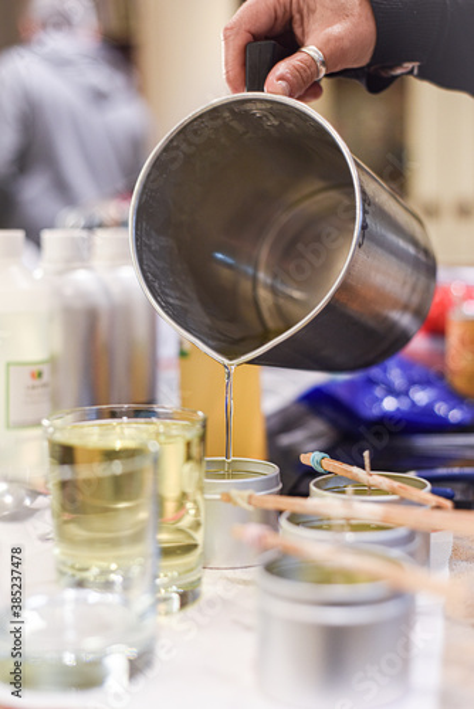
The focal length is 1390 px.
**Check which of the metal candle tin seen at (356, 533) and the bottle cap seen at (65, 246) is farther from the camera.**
the bottle cap

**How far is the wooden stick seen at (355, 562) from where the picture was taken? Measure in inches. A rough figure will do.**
24 inches

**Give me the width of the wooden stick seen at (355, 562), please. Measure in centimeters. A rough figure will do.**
1 centimeter

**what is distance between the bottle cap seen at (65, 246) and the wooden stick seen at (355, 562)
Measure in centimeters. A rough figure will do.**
46 centimeters

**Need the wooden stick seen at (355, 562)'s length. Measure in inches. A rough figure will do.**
4 inches

